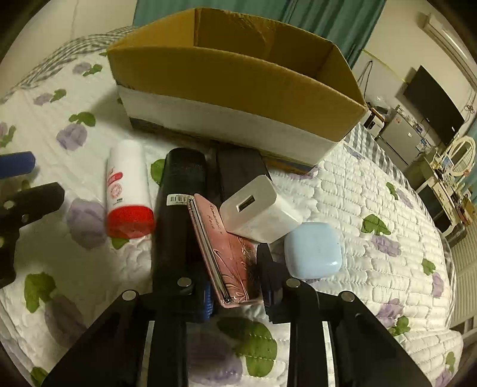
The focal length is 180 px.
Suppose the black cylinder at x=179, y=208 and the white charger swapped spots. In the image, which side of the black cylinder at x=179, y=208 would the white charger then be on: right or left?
Left.
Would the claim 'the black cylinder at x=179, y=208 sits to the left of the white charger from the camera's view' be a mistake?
No.
